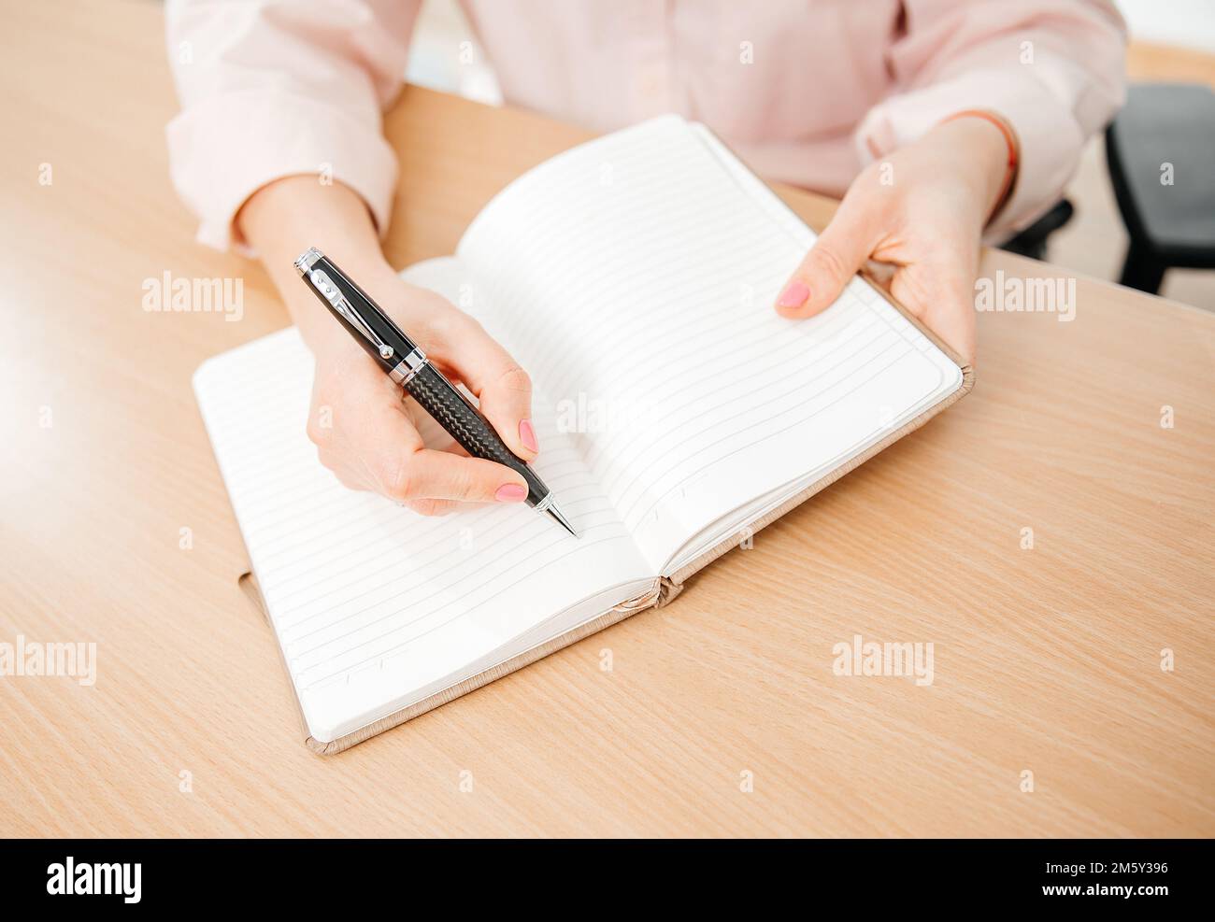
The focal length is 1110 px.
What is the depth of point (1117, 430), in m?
0.425
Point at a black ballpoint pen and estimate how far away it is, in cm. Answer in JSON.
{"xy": [417, 373], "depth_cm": 38.1}
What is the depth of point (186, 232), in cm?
53.5
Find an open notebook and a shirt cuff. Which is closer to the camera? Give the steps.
Open notebook: at (607, 419), depth: about 40.6 cm
Shirt cuff: at (270, 153), depth: about 48.7 cm
Compare the depths: 40.6 < 48.7
Answer: open notebook
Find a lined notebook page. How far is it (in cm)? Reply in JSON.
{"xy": [688, 331], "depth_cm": 41.8}
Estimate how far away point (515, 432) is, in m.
0.383
